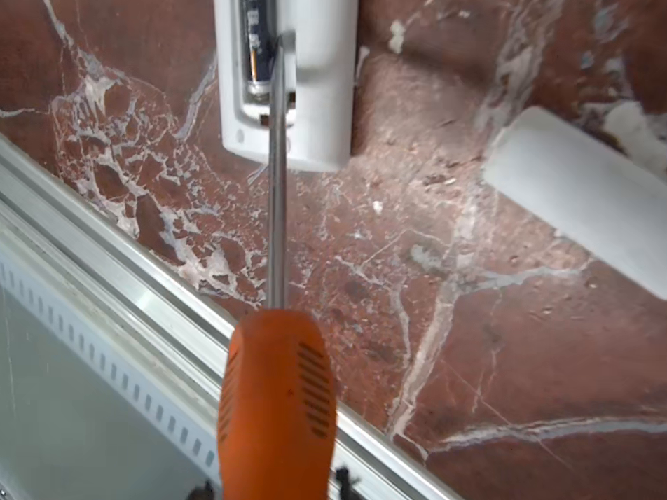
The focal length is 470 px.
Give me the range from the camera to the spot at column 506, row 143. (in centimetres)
14.9
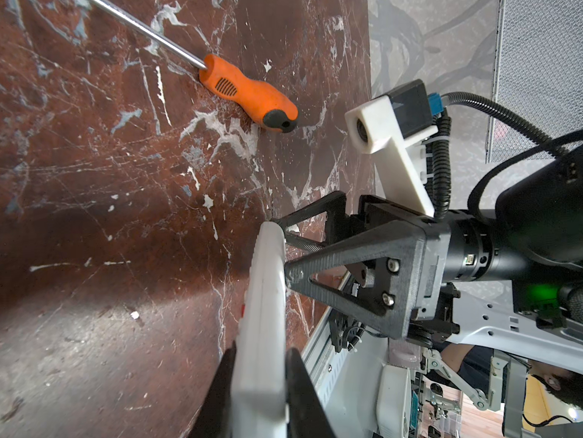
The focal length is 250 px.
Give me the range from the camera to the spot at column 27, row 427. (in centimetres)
9.9
